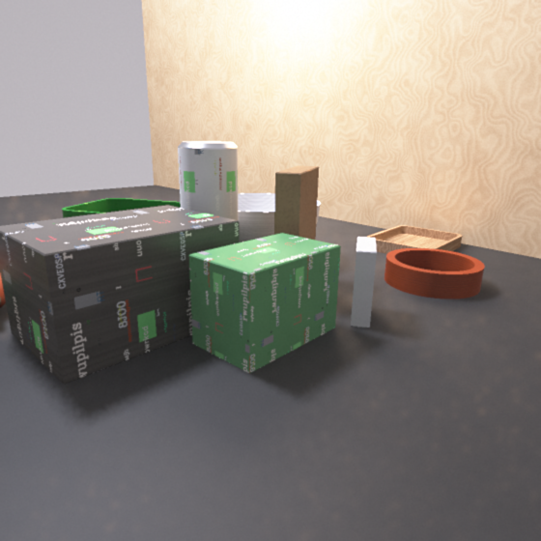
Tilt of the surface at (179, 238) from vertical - 0°
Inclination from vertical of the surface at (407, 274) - 0°
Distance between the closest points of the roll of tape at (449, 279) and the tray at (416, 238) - 3.3cm
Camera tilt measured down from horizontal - 18°
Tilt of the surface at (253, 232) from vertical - 15°
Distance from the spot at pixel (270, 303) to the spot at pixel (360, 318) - 9.7cm
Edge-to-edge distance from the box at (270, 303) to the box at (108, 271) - 1.0cm
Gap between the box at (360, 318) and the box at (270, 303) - 1.3cm
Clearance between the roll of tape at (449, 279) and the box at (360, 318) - 5.6cm
